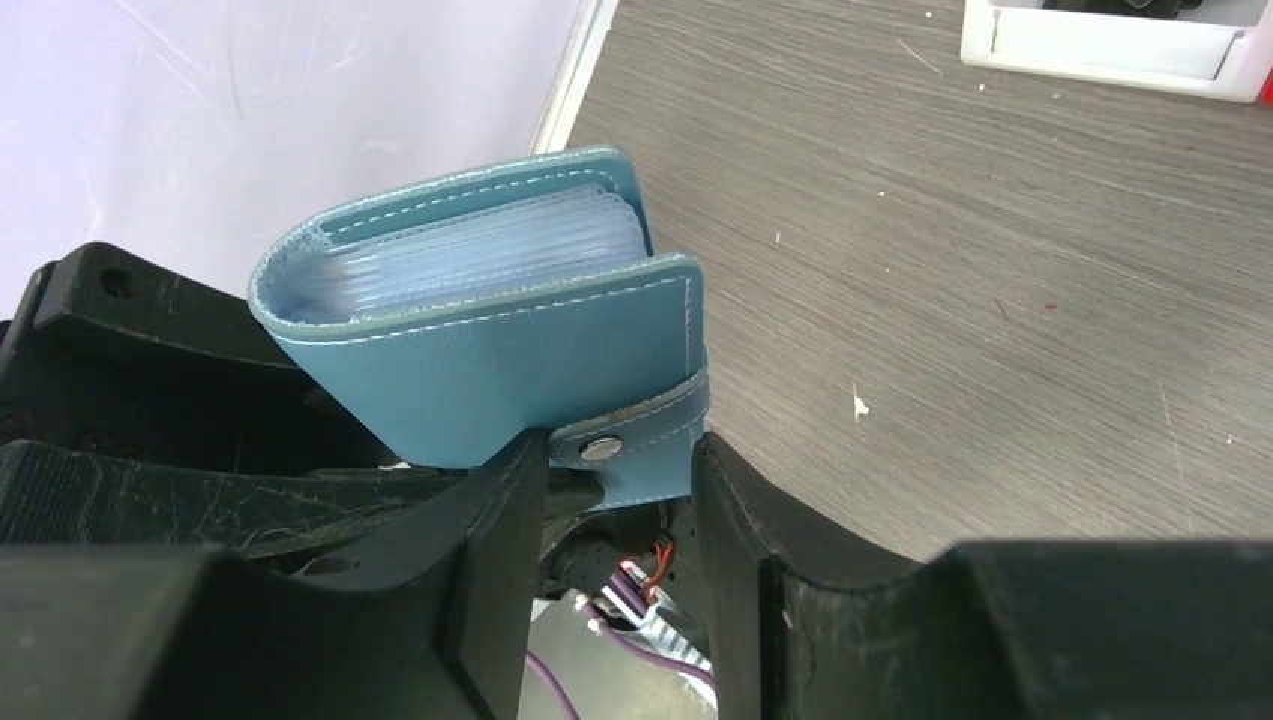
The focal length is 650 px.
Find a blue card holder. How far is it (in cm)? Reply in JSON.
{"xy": [532, 341], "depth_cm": 11.5}
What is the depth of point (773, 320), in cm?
42.8
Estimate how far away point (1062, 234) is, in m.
0.327
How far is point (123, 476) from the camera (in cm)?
12.4
